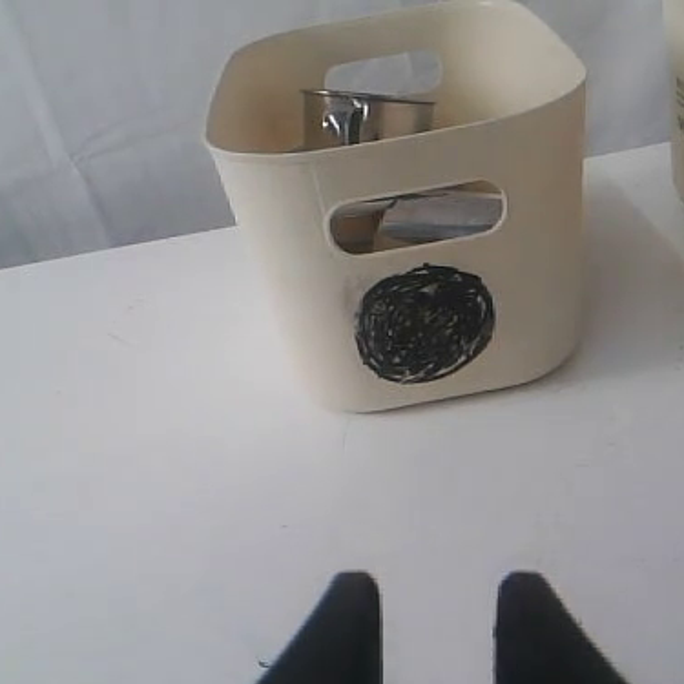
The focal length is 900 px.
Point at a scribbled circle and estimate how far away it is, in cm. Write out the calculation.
Position in the image: (425, 318)
Edges: (357, 348), (492, 301)
Size in pixels = √((492 - 357)² + (348 - 301)²) = 143 px
Physical size ≈ 6.9 cm
Distance from the camera = focal length · physical size / size in pixels = 900 · 6.9 / 143 = 43.4 cm
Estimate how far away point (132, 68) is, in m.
0.69
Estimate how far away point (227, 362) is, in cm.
54.5
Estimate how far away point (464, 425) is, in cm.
45.8
